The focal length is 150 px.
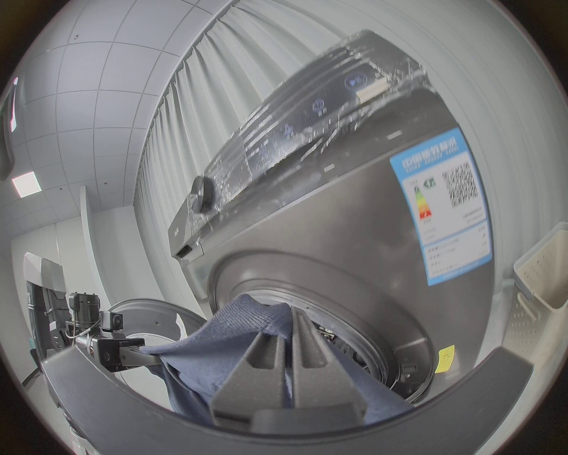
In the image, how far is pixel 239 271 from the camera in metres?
0.244

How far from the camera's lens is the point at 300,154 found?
0.126m

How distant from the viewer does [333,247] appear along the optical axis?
138 mm

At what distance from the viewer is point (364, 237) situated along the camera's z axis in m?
0.121

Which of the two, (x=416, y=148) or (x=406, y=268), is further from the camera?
(x=406, y=268)

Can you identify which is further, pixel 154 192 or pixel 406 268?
pixel 154 192

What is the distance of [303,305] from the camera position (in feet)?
0.594

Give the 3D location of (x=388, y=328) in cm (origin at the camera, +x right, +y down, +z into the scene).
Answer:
(11.6, 11.3, 13.0)

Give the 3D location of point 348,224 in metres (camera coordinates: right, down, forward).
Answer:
(0.055, -0.002, 0.126)

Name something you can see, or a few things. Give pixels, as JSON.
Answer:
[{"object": "blue cloth", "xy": [230, 337]}]

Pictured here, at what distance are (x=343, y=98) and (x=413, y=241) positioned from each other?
125mm

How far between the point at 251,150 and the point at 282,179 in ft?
0.171

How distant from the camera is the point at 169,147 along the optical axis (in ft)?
4.261

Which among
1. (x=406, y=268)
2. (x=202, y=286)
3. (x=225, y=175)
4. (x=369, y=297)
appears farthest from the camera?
(x=202, y=286)

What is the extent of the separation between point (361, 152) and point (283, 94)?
0.100 meters

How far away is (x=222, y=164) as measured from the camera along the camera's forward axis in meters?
0.192

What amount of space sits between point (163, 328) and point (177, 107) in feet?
6.378

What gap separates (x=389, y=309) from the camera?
0.411 ft
